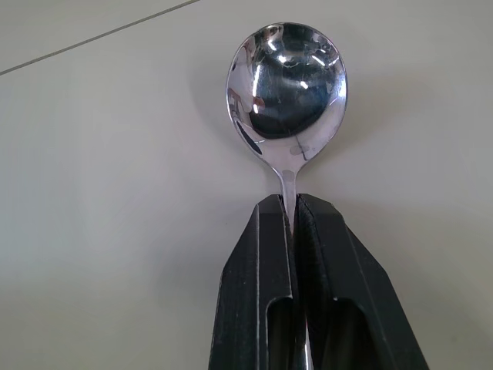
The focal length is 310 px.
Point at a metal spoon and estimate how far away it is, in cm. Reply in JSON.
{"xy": [286, 85], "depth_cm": 10.3}
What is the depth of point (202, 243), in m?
0.100
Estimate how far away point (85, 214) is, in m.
0.112
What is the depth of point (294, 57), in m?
0.102
